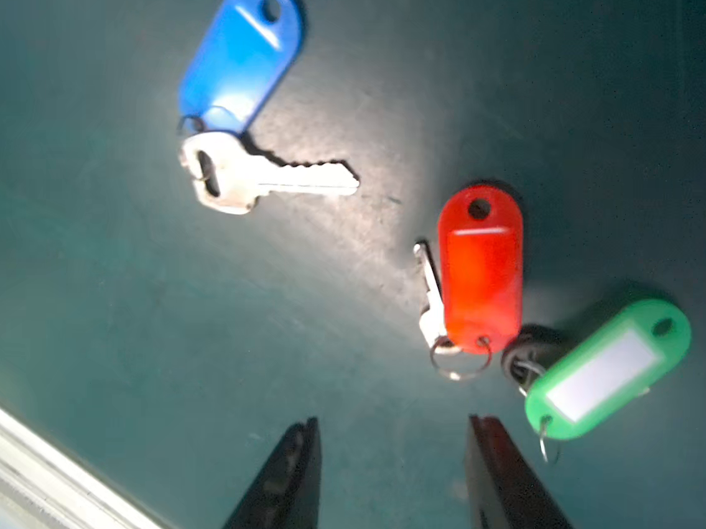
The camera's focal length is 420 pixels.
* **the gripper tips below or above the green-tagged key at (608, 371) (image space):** below
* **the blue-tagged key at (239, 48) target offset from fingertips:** left: 44 mm; up: 76 mm; forward: 57 mm
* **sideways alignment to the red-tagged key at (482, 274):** right: 22 mm
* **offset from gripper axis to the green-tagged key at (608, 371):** right: 56 mm; up: 3 mm
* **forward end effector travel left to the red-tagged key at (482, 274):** 35 mm
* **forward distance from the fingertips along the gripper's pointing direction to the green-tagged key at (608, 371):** 23 mm
